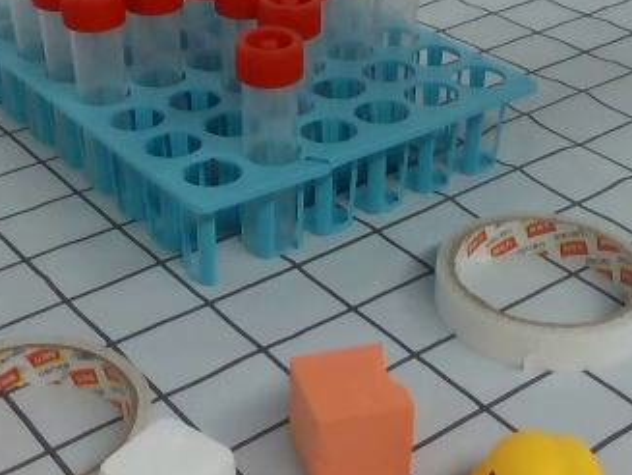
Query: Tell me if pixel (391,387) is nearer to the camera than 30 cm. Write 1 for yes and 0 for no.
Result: 0
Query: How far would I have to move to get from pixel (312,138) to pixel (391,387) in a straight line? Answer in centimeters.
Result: ~18.5 cm
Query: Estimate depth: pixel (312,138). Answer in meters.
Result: ~0.569 m
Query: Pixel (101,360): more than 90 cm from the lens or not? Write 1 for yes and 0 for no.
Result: 0
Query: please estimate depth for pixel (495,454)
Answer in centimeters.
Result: ~39.2 cm
